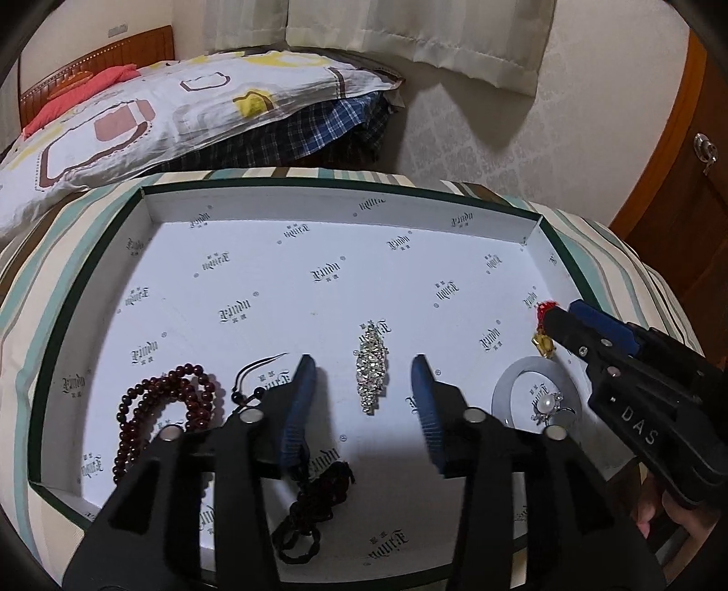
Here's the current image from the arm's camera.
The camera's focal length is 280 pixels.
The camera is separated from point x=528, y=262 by 21 centimetres.
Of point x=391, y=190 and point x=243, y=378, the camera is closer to point x=243, y=378.
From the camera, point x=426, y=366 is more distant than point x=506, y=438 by 5 centimetres.
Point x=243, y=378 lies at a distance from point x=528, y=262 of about 23 centimetres.
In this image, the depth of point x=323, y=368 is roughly 13 centimetres.
